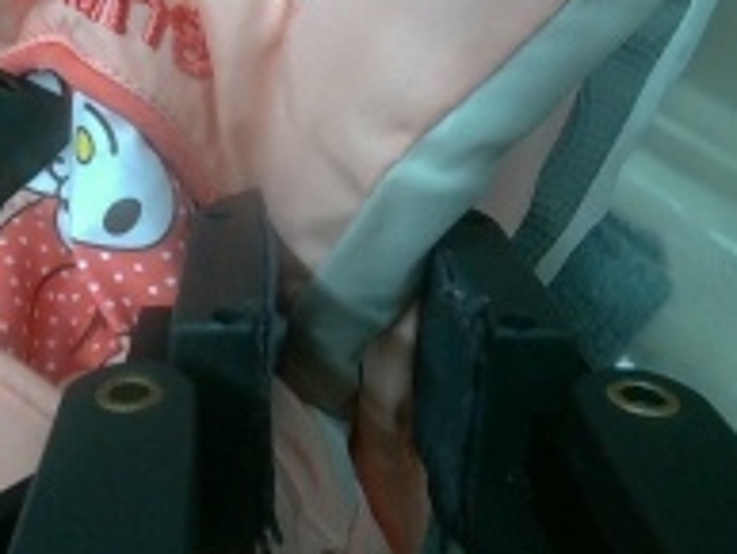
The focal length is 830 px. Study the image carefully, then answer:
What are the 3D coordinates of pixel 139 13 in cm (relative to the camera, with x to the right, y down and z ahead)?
(-2.5, -2.8, 8.5)

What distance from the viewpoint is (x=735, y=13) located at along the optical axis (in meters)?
0.189

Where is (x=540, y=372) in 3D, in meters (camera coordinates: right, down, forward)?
(0.014, 0.008, 0.072)

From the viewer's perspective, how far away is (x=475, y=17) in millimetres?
74

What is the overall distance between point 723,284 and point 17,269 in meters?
0.158

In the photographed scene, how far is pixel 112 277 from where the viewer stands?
0.090 meters

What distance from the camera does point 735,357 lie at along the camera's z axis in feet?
0.624

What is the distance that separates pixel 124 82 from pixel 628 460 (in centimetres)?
6.1

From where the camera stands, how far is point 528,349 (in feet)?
0.232

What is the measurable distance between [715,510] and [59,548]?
4.2cm

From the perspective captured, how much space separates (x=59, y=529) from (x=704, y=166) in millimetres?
191

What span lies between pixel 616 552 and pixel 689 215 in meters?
0.158

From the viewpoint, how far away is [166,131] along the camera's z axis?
0.291ft

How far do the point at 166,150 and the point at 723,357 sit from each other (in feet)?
0.470

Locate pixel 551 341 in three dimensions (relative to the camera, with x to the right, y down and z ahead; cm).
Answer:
(1.5, 0.5, 7.1)

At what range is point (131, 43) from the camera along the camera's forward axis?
86 millimetres

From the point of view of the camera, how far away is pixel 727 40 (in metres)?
0.196

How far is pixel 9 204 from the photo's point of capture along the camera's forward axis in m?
0.091
